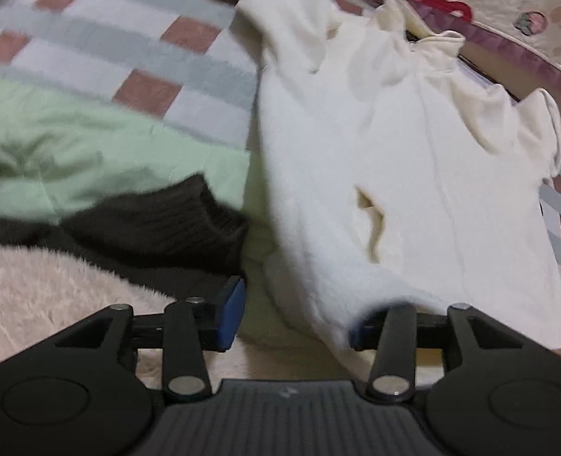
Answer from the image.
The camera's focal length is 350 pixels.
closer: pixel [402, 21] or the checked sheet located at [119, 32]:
checked sheet located at [119, 32]
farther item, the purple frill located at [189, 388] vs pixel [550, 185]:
Purple frill not found
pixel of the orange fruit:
Not in this picture
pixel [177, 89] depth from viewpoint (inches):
15.0
